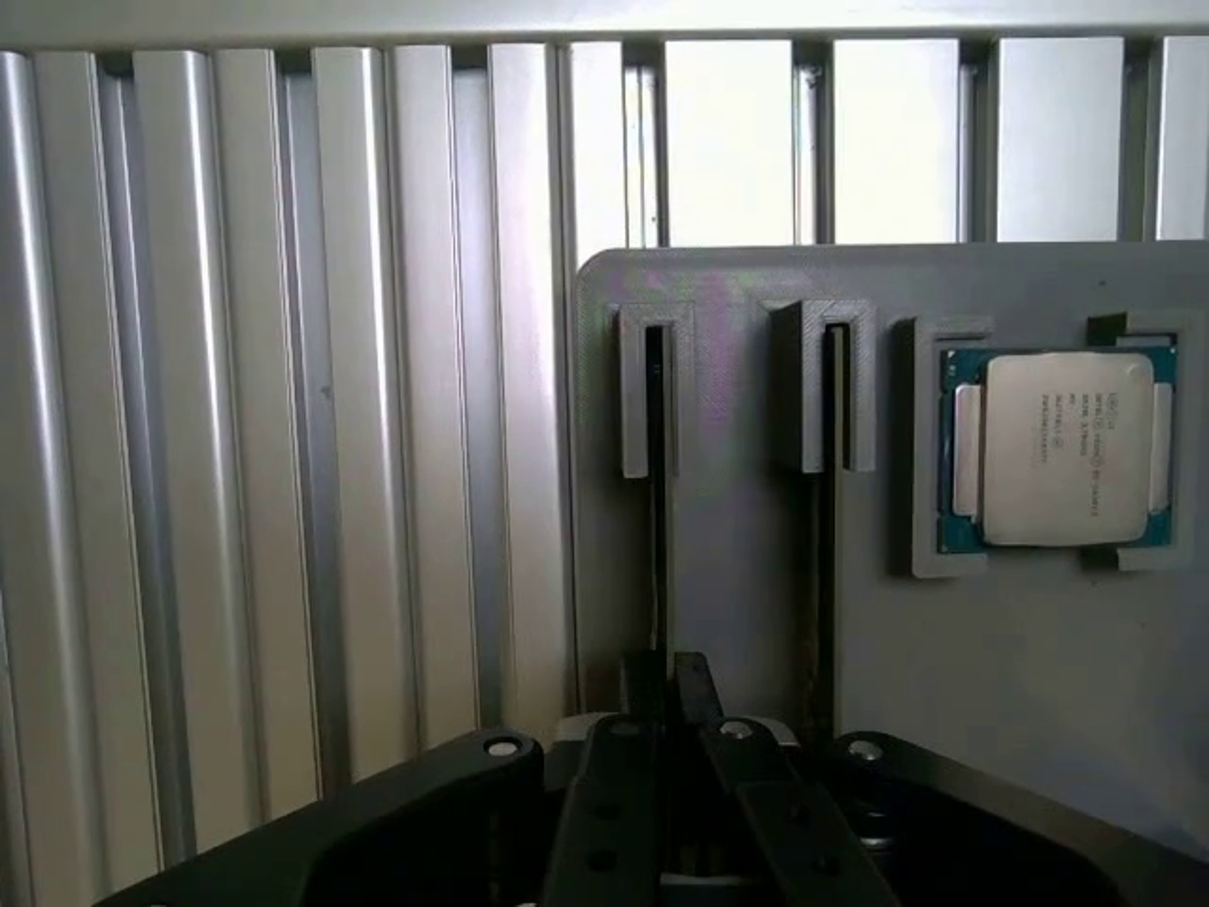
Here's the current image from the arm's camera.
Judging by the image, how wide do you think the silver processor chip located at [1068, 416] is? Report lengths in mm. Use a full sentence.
Width-wise, the silver processor chip located at [1068, 416] comes in at 37 mm.
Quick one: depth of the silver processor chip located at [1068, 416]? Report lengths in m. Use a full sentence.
The depth of the silver processor chip located at [1068, 416] is 0.159 m.
